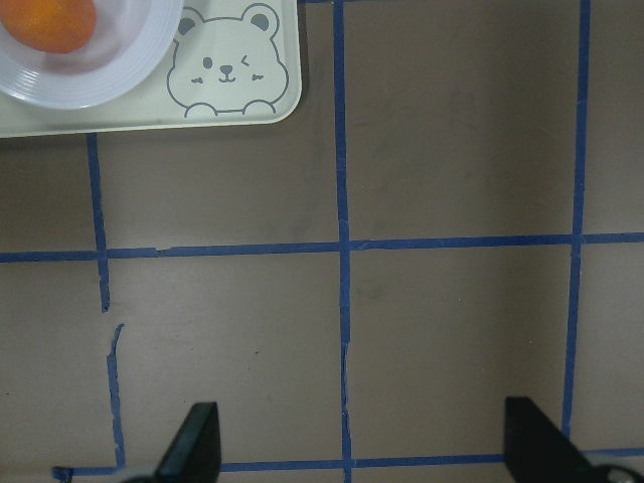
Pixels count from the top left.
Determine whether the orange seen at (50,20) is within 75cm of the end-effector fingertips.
yes
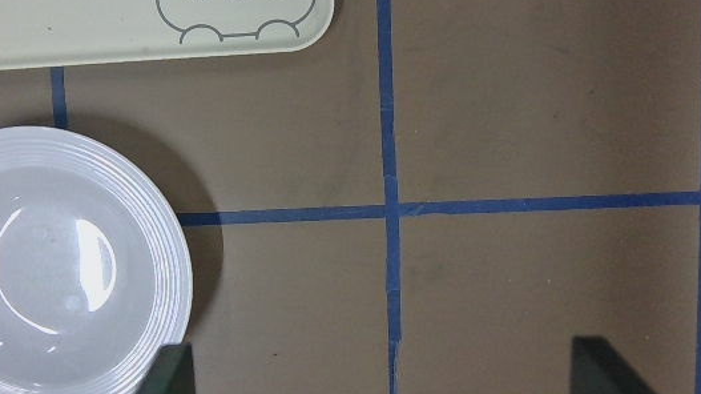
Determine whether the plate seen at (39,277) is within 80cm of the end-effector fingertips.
yes
